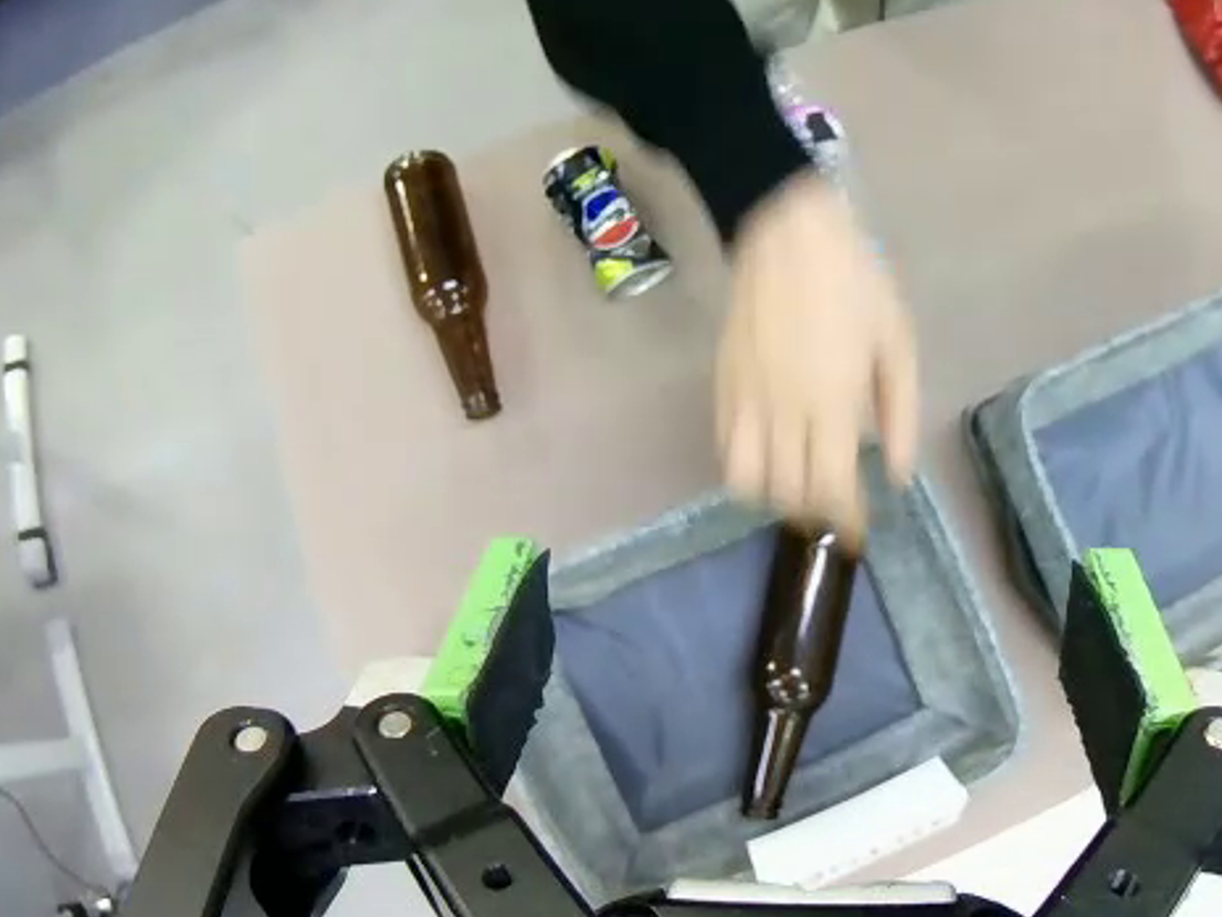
Please work out how wide the brown bottle at pixel (441, 277) is. Use a full sentence. Width-wise, the brown bottle at pixel (441, 277) comes in at 5.5 centimetres.
Need depth of the BOTTLE basket at pixel (967, 686) from the camera. Use a full sentence. The estimated depth of the BOTTLE basket at pixel (967, 686) from the camera is 57.5 centimetres.
Range to the brown bottle at pixel (441, 277)? Use a full sentence. The brown bottle at pixel (441, 277) sits 62.5 centimetres from the camera.
